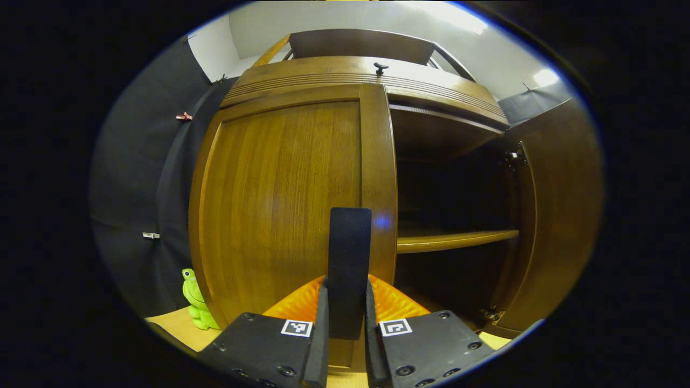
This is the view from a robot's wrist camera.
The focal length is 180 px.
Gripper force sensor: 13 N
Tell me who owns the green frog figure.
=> I can't tell who owns the green frog figure from the photo.
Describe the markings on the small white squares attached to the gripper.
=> They have black, blocky square patterns like printed fiducial tags.
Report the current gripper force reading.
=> The gripper force sensor reads 13 N.
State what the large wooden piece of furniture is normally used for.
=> It is normally used for storing things on shelves behind its doors.
What's the range from the camera to the spot at (270, 201)? Report lengths in millimetres.
=> 176
